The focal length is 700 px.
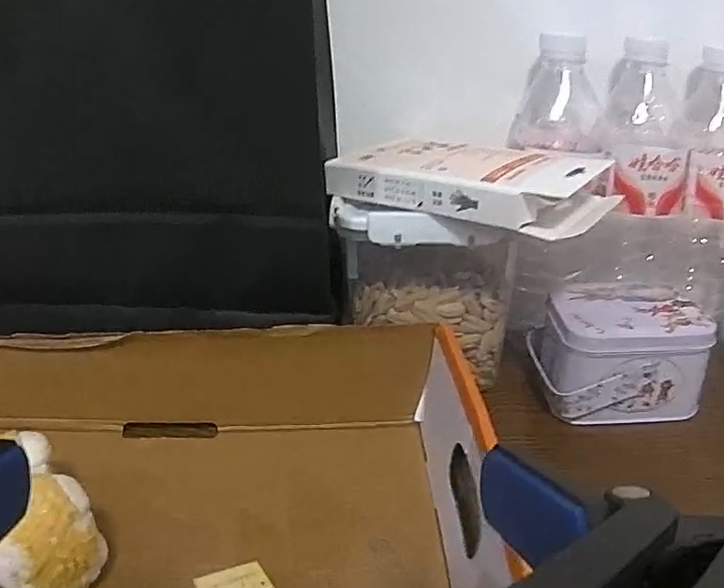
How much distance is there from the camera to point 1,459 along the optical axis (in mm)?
110

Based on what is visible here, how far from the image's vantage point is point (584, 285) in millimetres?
461

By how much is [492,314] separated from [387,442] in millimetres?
104

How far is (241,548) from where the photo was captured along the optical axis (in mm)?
325

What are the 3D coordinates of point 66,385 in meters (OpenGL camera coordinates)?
(-0.179, -0.057, -0.396)

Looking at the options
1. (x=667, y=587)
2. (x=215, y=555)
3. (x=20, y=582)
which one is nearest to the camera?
(x=667, y=587)

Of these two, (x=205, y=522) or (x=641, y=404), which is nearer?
(x=205, y=522)

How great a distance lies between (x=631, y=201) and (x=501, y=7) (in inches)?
6.33

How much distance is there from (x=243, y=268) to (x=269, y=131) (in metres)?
0.09

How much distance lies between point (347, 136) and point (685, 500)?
33.5 cm

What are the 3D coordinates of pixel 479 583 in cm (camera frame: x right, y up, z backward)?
(5.1, -11.8, -26.7)

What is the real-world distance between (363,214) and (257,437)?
0.15 m

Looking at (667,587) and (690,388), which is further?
(690,388)

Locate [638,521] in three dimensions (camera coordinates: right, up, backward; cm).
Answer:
(3.7, -3.0, -8.4)

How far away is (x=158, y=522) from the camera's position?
13.32 inches

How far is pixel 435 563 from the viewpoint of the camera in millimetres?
320

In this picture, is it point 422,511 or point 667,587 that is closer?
point 667,587

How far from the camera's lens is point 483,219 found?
37.3 cm

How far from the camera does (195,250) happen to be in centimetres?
41.4

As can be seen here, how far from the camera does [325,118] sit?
1.314 feet

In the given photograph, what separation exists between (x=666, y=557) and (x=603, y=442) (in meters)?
0.34

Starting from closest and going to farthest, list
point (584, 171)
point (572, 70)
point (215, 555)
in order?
point (215, 555), point (584, 171), point (572, 70)

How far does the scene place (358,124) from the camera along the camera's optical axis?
49.5cm
